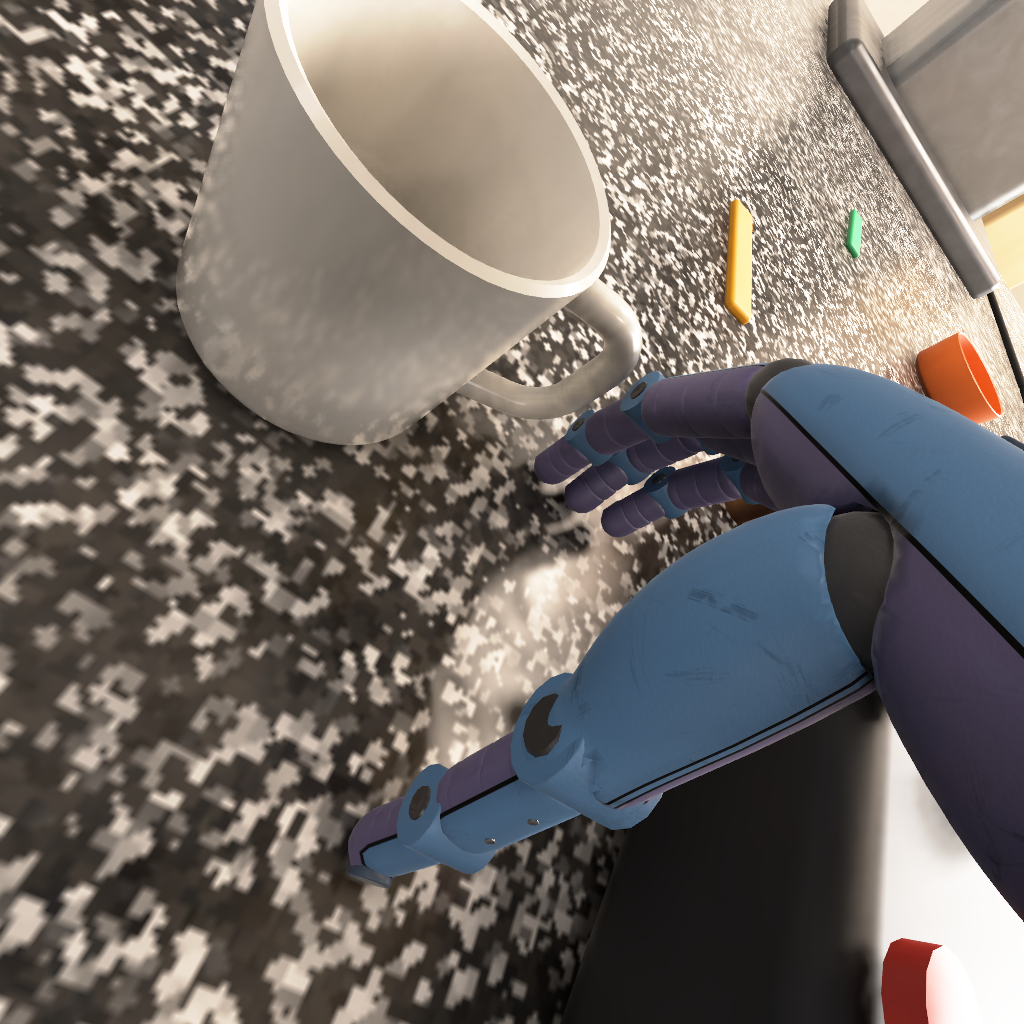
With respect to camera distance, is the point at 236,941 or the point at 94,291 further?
the point at 94,291

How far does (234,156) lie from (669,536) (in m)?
0.216

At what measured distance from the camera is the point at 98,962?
11.3 centimetres

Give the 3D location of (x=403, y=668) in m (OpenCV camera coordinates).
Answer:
(-0.031, 0.045, 0.171)

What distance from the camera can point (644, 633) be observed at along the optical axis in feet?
0.298

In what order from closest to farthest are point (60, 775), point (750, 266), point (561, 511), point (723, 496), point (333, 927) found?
point (60, 775) < point (333, 927) < point (723, 496) < point (561, 511) < point (750, 266)

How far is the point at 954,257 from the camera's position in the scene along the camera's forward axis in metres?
1.108

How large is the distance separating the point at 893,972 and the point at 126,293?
235 mm

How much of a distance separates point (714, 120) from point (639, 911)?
1.896 ft

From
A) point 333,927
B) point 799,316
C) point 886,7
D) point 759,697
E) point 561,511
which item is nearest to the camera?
point 759,697

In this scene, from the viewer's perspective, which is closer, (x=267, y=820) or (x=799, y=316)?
(x=267, y=820)

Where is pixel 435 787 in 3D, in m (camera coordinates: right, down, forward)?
(-0.016, 0.058, 0.126)

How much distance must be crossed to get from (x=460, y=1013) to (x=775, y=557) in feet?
0.481

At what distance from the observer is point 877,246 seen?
0.761m

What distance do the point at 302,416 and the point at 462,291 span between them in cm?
6.6

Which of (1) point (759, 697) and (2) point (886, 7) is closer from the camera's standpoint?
(1) point (759, 697)

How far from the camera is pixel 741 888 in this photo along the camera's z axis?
151 millimetres

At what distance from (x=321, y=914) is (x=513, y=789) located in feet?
0.224

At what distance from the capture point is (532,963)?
0.547 ft

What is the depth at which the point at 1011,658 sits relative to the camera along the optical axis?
0.058 meters

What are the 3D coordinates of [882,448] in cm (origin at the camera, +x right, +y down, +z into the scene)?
(5.3, -0.9, 8.6)

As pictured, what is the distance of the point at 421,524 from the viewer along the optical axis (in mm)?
191

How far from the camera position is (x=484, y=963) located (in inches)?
6.24
